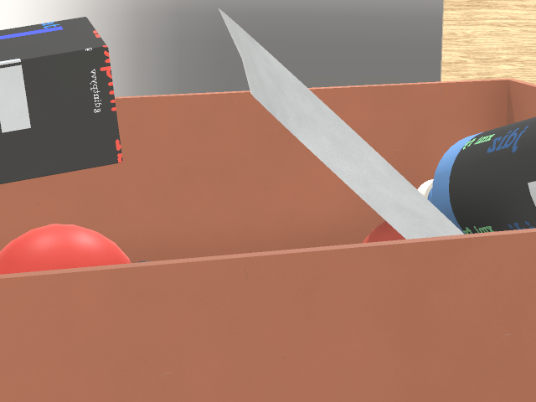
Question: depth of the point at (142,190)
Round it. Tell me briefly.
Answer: The point at (142,190) appears at a camera distance of 104cm.

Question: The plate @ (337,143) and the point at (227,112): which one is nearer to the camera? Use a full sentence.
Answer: Between the plate @ (337,143) and the point at (227,112), the one closer to the camera is the plate @ (337,143).

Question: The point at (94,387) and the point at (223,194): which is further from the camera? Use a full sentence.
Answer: When the point at (94,387) and the point at (223,194) are compared by camera distance, the farther is the point at (223,194).

